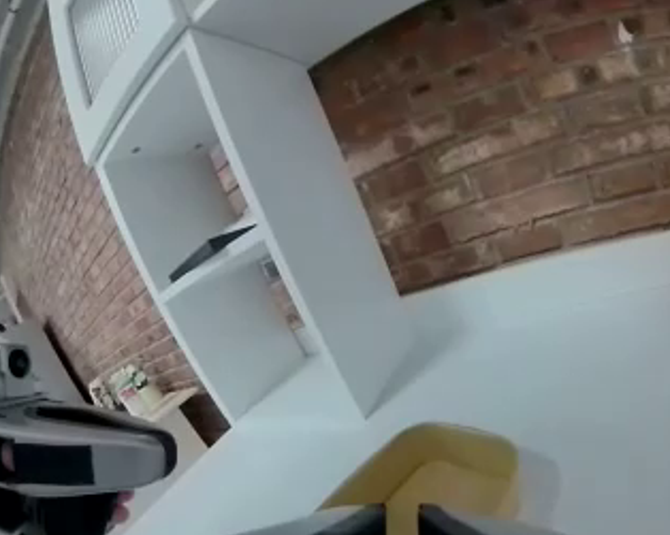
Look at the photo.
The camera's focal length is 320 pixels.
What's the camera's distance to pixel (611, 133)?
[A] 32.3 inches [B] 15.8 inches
B

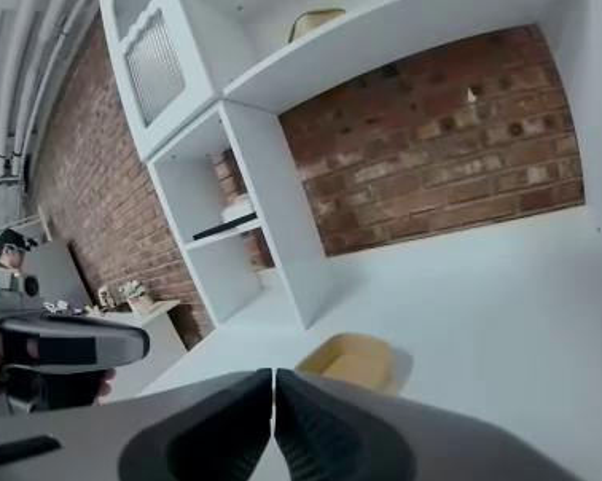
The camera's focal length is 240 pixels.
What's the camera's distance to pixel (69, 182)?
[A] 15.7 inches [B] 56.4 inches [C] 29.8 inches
B

